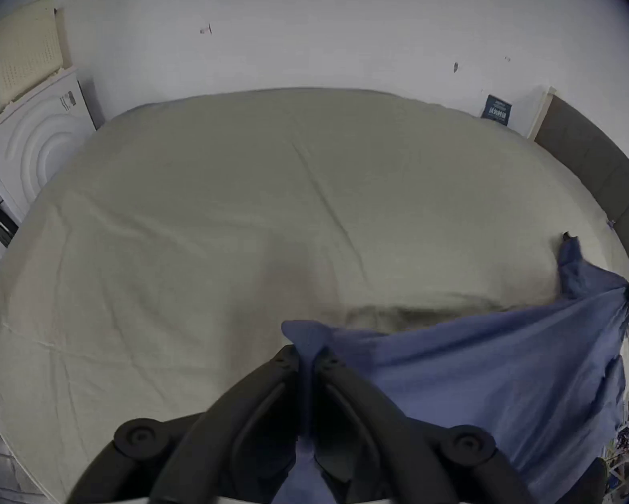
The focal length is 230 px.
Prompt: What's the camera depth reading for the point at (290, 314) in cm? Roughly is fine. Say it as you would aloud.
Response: Nineteen centimetres

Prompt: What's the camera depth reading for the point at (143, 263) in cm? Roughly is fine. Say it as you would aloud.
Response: Twenty-one centimetres

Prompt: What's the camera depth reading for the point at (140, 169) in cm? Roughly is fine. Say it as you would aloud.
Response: Thirty-three centimetres

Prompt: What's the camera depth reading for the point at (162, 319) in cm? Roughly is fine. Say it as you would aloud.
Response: Eighteen centimetres

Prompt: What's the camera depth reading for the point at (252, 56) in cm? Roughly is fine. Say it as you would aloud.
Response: Sixty-one centimetres

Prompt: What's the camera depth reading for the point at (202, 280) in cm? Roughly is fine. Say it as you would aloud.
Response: Twenty-one centimetres

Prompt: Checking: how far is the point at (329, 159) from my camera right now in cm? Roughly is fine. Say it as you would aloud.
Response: Thirty-five centimetres

